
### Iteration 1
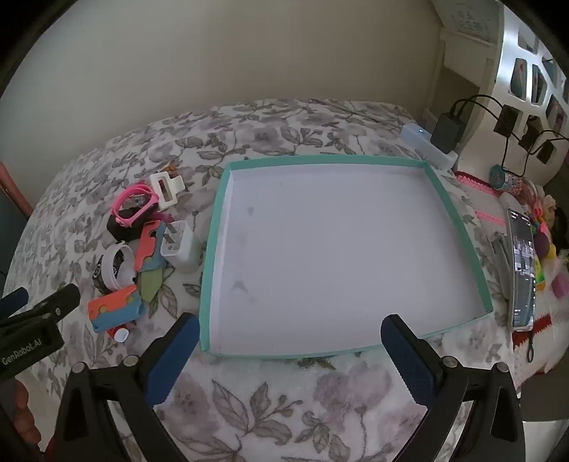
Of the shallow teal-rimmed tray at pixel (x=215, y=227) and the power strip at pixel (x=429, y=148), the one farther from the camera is the power strip.
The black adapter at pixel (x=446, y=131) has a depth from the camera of 25 cm.
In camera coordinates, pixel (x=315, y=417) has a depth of 15 cm.

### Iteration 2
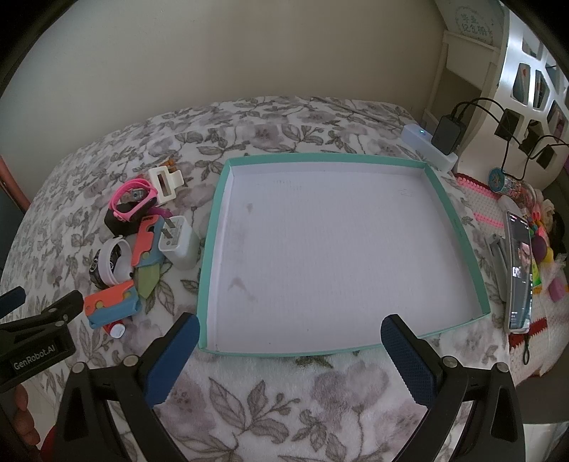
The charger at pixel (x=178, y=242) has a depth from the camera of 19 cm.

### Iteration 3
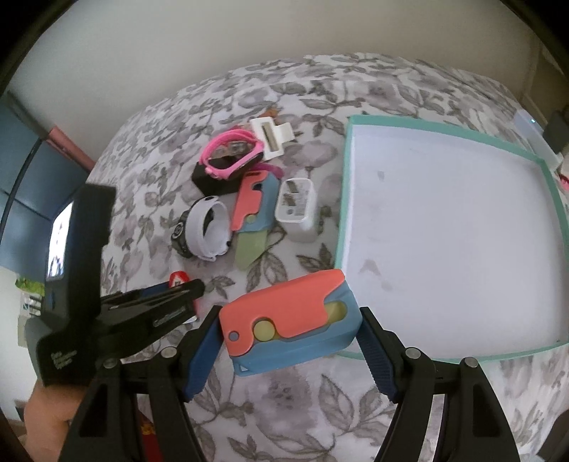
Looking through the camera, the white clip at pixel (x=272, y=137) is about 23 cm away.
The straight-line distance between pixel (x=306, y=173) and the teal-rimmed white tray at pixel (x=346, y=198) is 7 cm.
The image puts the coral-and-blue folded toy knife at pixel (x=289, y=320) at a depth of 10 cm.
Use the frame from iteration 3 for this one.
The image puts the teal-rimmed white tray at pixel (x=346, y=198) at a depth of 18 cm.

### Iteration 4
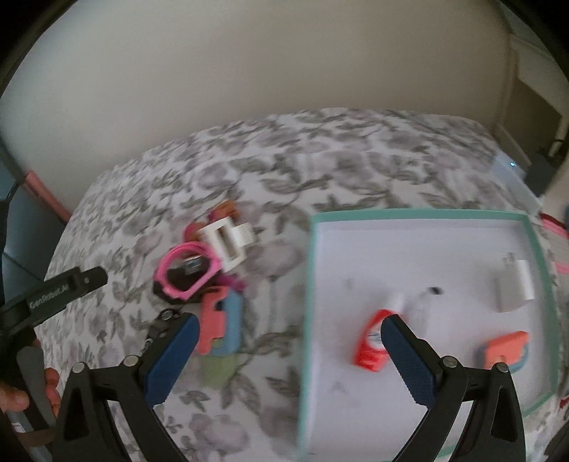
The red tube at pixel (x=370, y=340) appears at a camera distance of 15 cm.
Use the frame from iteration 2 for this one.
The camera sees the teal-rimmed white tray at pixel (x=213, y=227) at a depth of 22 cm.
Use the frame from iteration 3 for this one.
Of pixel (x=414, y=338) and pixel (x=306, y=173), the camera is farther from pixel (x=306, y=173).
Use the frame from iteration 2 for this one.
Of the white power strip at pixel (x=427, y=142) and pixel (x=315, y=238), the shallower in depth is pixel (x=315, y=238).
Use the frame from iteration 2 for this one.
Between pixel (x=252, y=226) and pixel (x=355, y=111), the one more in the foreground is pixel (x=252, y=226).
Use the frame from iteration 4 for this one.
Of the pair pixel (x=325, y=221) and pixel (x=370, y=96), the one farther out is pixel (x=370, y=96).
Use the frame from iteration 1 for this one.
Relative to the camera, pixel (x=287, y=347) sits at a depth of 18 cm.
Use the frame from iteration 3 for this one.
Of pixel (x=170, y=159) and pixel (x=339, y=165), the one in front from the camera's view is pixel (x=339, y=165).
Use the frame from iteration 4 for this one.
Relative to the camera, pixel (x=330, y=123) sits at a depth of 34 cm.
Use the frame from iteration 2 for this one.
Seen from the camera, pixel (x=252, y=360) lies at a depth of 18 cm.
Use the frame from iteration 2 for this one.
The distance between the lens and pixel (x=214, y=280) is 21 cm.
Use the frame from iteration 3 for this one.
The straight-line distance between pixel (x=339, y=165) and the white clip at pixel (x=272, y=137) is 8 cm.
